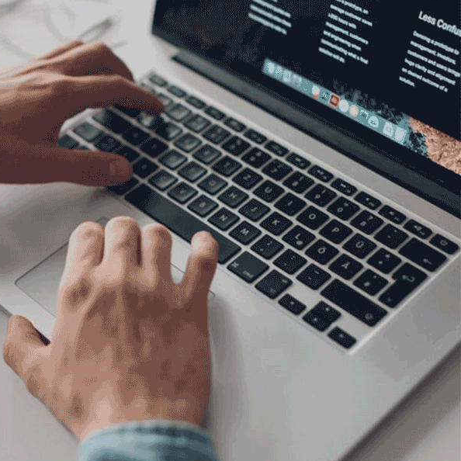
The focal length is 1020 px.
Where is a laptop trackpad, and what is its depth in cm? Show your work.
Location: (52, 276)
Edge pixels: (15, 284), (212, 292)
Apparent span = sqrt((212 - 15)^2 + (292 - 284)^2) = 197 px
Physical span ≈ 12.5 cm
Depth = focal length * physical span / apparent span = 1020 * 12.5 / 197 = 64.7 cm
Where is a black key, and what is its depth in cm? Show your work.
Location: (178, 219)
Edge pixels: (131, 192), (236, 253)
Apparent span = sqrt((236 - 131)^2 + (253 - 192)^2) = 121 px
Physical span ≈ 8.0 cm
Depth = focal length * physical span / apparent span = 1020 * 8.0 / 121 = 67.4 cm
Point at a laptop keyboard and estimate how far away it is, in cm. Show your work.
Location: (266, 209)
Edge pixels: (95, 113), (412, 290)
Apparent span = sqrt((412 - 95)^2 + (290 - 113)^2) = 363 px
Physical span ≈ 23.6 cm
Depth = focal length * physical span / apparent span = 1020 * 23.6 / 363 = 66.3 cm
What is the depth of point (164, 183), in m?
0.69
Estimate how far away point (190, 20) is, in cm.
75.3
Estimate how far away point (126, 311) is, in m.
0.59
